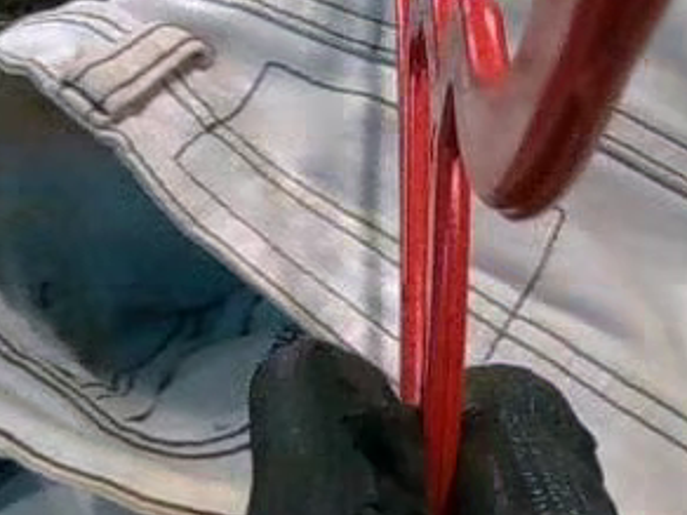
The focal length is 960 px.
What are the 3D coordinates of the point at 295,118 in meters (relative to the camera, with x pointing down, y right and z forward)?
(-0.032, -0.011, 0.224)

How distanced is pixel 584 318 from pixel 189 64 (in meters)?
0.107

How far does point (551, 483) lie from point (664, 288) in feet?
0.497

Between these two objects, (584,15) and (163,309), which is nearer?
(584,15)

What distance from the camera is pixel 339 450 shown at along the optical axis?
6.9 centimetres

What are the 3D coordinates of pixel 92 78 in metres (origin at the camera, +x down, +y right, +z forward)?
(-0.037, -0.053, 0.202)

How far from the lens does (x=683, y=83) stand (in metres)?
0.211

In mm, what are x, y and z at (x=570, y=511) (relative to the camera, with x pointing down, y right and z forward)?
(18, 16, 66)

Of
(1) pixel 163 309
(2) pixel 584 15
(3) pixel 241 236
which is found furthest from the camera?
(1) pixel 163 309

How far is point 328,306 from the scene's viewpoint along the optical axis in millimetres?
199

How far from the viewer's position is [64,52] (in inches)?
8.00

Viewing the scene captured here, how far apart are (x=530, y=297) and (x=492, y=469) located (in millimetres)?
142

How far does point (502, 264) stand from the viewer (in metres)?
0.212

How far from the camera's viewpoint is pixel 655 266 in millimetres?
211

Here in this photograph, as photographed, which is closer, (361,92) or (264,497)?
(264,497)

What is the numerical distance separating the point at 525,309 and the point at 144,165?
0.088 meters

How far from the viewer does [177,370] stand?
0.281 meters

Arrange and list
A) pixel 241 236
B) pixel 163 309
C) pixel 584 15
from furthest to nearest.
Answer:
1. pixel 163 309
2. pixel 241 236
3. pixel 584 15

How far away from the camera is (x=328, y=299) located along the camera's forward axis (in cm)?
20.0

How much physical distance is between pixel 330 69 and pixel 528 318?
0.245ft

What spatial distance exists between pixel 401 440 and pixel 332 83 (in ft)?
0.533

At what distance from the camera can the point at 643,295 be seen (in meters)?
0.209
